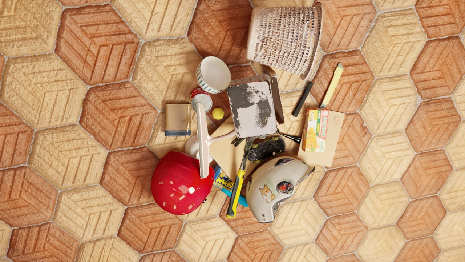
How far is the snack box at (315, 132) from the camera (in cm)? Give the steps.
Opposite edges: (318, 108), (313, 152)
Physical span ≈ 15.6 cm
Span in pixels = sqrt((318 - 313)^2 + (152 - 108)^2) = 44 px
Focal length ≈ 330 px
Distance = focal length * physical span / span in pixels = 330 * 15.6 / 44 = 117.0 cm
